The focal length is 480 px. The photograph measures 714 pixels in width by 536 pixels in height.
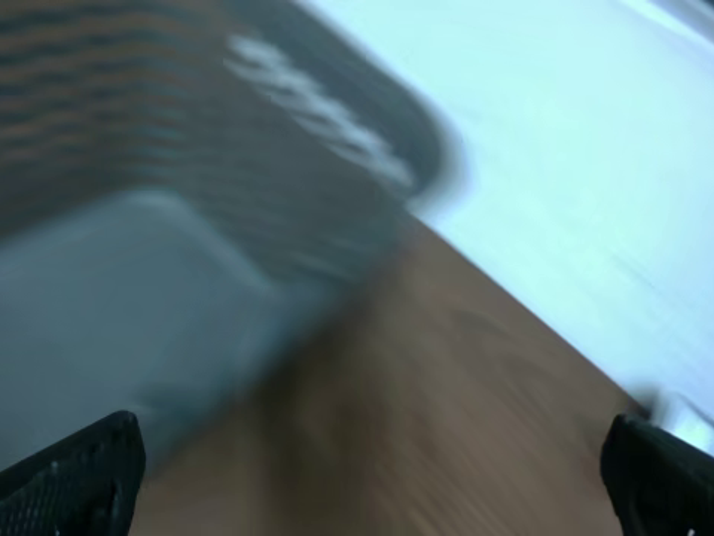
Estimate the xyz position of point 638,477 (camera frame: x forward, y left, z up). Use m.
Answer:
(0.081, -0.048, -0.036)

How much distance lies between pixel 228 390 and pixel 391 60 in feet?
1.413

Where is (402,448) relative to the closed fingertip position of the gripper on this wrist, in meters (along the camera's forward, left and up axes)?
(0.385, -0.044, -0.146)

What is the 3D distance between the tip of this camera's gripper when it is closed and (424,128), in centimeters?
25.5

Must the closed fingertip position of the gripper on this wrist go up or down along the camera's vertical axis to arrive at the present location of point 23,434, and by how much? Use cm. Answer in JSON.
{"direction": "down", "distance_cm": 8.5}

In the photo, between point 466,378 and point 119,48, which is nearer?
point 119,48

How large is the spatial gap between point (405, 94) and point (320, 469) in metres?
0.330

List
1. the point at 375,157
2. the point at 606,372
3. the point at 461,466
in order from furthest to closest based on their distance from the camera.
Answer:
the point at 606,372 → the point at 461,466 → the point at 375,157

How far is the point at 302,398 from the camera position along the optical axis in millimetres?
474

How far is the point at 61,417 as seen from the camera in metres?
0.362

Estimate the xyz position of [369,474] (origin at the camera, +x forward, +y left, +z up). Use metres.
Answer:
(0.454, -0.012, -0.194)

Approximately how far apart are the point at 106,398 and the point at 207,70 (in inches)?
10.82

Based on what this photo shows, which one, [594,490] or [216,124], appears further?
[594,490]

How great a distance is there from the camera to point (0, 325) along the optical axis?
38.3cm

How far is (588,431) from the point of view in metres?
0.573

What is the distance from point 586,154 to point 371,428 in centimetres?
36.9

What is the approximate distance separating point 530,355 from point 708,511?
57.9 cm

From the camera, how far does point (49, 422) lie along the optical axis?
0.359m

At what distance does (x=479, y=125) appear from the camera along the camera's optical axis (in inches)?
22.45

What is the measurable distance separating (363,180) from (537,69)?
272 mm

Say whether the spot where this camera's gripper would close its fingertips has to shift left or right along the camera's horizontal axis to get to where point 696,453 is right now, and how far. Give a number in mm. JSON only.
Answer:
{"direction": "right", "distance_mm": 51}

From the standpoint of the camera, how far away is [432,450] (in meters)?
0.490

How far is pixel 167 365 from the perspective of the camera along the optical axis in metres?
0.408

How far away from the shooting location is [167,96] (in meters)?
0.432

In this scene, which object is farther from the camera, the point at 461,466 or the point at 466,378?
the point at 466,378

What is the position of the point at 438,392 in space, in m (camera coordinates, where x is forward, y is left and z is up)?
(0.533, -0.090, -0.137)

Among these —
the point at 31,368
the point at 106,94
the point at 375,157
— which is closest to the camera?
the point at 375,157
